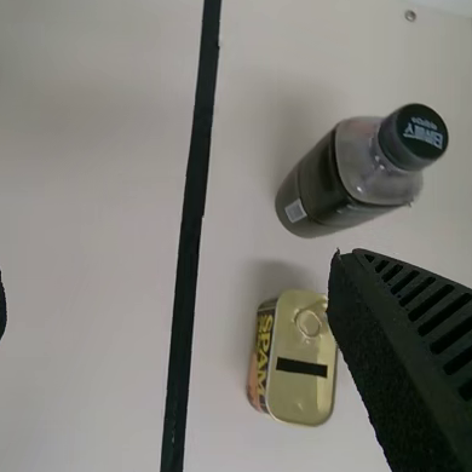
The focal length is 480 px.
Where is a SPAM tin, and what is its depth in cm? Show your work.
Pixel: (303, 392)
Opposite edges: (287, 423), (301, 290)
Size in pixels = sqrt((301 - 287)**2 + (423 - 290)**2) = 134 px
Actual size ~ 9.9 cm
Distance = focal length * actual size / size in pixels = 480 * 9.9 / 134 = 35.5 cm
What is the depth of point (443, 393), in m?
0.069
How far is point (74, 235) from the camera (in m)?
0.388
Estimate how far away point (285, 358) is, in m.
0.359
